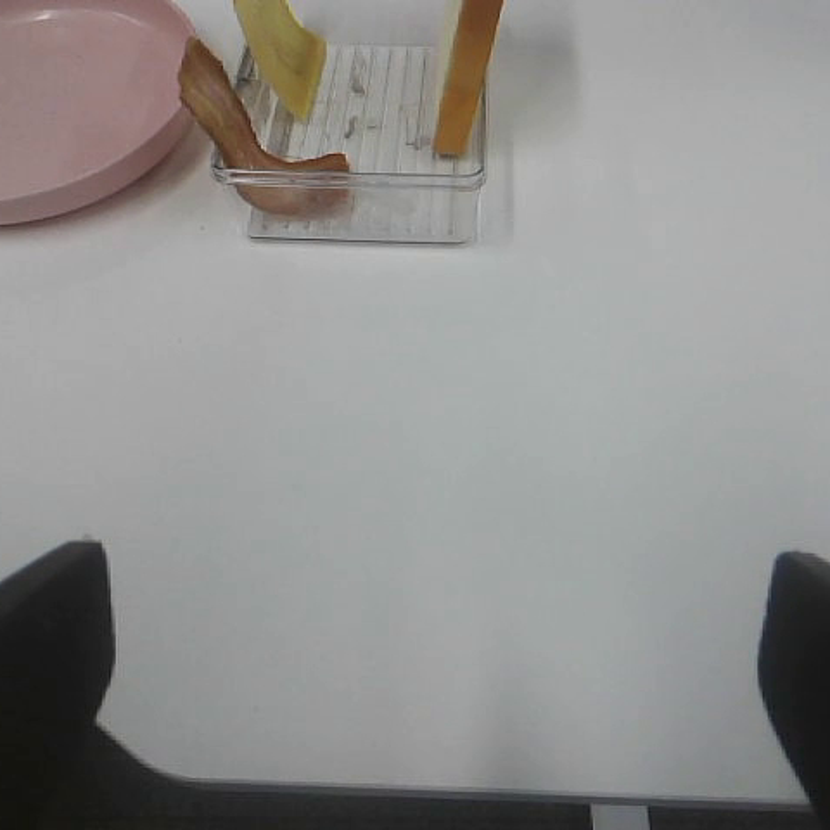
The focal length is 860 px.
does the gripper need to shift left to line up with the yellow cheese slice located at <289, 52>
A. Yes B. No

A. Yes

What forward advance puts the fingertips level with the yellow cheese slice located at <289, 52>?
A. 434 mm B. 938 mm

A. 434 mm

